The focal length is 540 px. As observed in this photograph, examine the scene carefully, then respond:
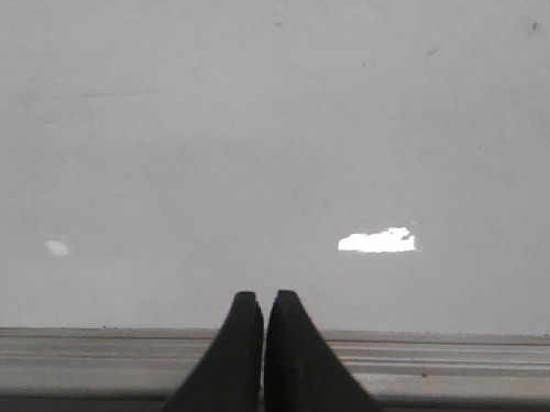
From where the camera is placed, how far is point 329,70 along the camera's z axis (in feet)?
0.568

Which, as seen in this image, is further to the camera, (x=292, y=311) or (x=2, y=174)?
(x=2, y=174)

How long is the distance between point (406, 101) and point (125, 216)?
9.6 cm

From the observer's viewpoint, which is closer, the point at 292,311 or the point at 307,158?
the point at 292,311

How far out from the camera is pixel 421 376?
0.519 ft

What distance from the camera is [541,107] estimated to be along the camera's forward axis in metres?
0.172

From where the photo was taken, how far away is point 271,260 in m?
0.165

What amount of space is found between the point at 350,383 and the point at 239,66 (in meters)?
0.116

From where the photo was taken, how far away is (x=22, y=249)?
0.170 m

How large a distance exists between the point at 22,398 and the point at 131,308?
0.121 feet

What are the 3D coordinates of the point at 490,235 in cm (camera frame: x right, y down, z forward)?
(6.4, 0.9, 16.5)

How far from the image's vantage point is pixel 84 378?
15.5cm

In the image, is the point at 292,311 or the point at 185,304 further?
the point at 185,304

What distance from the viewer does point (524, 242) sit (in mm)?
163

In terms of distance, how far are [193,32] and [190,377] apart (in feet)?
0.401

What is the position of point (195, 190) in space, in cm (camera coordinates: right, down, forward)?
(-2.5, -0.5, 16.7)

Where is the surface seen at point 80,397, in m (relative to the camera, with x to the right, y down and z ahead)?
(-0.054, 0.053, 0.153)

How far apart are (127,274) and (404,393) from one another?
0.287 feet

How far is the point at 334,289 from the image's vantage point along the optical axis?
0.163 meters

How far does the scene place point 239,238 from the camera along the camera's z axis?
16.6 centimetres

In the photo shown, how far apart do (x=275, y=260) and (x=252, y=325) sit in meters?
0.069
